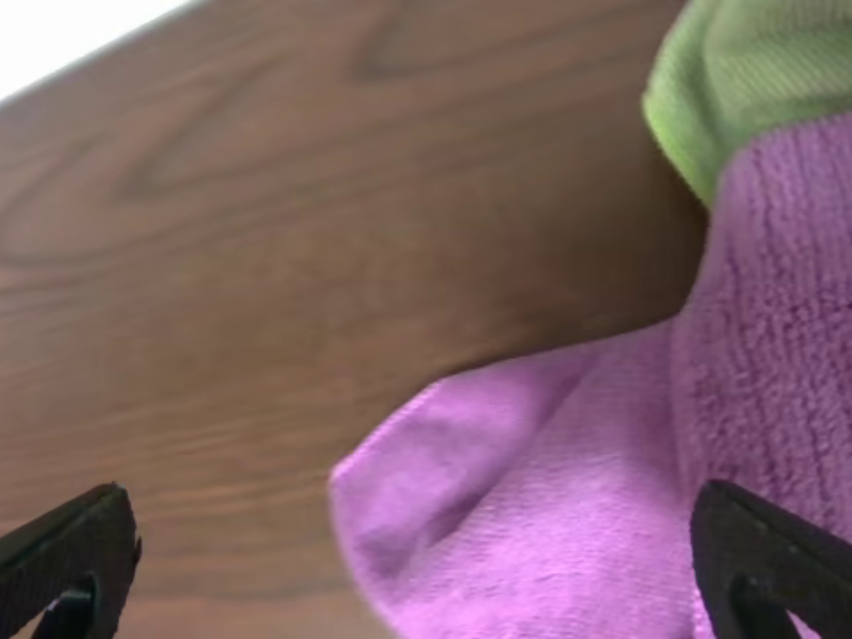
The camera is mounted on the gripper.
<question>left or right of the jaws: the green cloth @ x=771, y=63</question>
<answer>right</answer>
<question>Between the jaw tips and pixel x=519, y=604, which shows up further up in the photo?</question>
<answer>the jaw tips</answer>
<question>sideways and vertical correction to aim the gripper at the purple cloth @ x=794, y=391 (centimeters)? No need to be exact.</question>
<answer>9 cm right, then 0 cm up</answer>
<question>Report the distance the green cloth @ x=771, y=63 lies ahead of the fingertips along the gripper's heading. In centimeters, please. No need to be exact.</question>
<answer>9 cm</answer>
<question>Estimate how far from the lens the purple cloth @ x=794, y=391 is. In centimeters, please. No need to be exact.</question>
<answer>13 cm</answer>
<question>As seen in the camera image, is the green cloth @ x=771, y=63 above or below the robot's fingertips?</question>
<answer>above</answer>
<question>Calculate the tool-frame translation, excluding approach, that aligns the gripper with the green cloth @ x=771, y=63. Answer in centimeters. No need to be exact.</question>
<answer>9 cm right, then 7 cm up</answer>
